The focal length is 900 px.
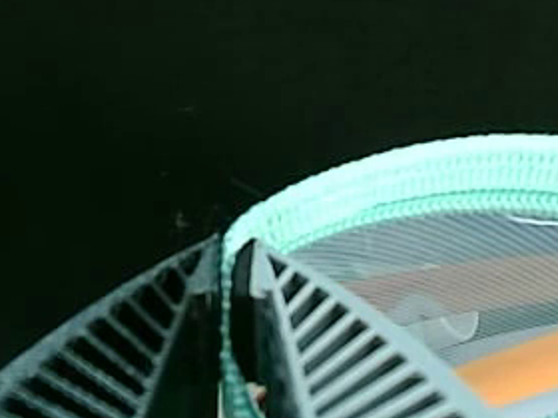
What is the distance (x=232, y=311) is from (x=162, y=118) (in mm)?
168

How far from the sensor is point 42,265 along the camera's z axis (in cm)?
28.7

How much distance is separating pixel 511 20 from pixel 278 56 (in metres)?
0.079

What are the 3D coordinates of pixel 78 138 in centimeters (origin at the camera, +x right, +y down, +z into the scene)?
(-6.4, -2.3, 29.1)

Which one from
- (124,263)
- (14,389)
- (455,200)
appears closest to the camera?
(14,389)

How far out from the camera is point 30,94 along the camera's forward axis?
29.2 centimetres

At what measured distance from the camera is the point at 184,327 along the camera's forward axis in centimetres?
12.2

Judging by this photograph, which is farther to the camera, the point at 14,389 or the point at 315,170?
the point at 315,170

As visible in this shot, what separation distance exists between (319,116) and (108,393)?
19.6 cm

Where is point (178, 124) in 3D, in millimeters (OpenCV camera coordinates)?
(-33, -28, 292)

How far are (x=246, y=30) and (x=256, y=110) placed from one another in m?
0.027

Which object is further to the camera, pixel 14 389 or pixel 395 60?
pixel 395 60

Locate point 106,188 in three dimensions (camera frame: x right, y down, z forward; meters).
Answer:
(-0.055, -0.007, 0.290)

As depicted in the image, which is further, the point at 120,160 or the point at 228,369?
the point at 120,160

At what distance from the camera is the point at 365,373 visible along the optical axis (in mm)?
105

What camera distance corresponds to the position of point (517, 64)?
0.967 feet

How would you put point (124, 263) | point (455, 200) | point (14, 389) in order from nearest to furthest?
point (14, 389) < point (455, 200) < point (124, 263)

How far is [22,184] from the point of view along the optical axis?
0.289 meters

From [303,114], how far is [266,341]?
0.585 feet

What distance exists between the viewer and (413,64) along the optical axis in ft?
0.963

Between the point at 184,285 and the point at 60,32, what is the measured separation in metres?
0.187

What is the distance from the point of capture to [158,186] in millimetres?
291

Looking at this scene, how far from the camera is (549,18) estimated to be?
0.295m
